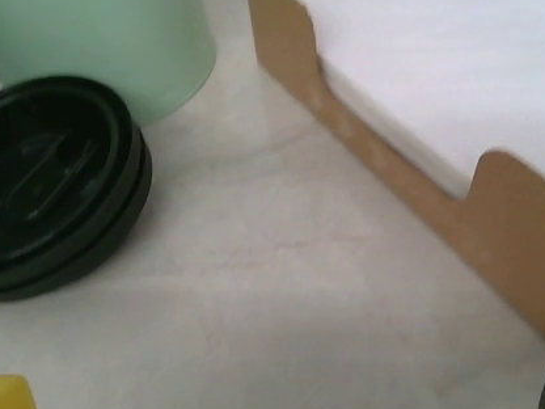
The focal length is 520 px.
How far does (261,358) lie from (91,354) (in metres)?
0.06

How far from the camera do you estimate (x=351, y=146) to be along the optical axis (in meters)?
0.21

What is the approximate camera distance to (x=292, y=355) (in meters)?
0.16

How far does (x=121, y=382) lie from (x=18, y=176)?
0.09 m

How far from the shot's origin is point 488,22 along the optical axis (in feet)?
0.64

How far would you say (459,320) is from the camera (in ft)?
0.54

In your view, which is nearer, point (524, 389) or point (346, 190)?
point (524, 389)

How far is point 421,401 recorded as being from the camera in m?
0.15

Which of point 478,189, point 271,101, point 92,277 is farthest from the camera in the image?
point 271,101

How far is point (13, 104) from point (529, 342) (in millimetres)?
207

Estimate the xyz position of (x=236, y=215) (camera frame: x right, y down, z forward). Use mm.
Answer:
(-14, 4, 201)

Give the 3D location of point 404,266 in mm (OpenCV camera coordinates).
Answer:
(46, 22, 179)

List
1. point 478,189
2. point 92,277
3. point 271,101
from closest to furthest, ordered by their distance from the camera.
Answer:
point 478,189
point 92,277
point 271,101

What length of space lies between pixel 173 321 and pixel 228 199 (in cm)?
5.4

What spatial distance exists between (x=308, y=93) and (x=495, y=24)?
0.255ft

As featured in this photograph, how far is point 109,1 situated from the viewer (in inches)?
7.68

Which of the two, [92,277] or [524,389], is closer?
[524,389]

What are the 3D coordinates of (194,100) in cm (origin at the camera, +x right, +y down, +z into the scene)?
(-3.7, -5.0, 24.7)

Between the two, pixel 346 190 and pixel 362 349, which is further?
pixel 346 190

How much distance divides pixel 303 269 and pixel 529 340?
0.08m

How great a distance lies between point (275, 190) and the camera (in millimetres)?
207

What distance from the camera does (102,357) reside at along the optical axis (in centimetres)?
17.1

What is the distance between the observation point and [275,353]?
0.543 feet
